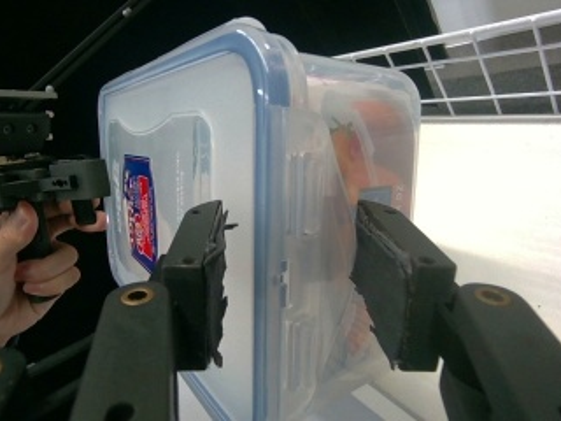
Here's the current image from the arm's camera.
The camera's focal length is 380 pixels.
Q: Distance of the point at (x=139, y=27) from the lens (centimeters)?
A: Maybe 108.9 centimeters.
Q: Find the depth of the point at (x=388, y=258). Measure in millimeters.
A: 83 millimeters from the camera.
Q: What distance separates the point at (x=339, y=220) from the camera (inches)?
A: Approximately 4.5 inches.
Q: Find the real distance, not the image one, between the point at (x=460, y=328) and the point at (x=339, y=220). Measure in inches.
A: It comes to 2.0 inches.
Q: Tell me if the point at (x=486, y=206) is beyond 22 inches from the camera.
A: nope
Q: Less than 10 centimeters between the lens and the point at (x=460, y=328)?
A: yep
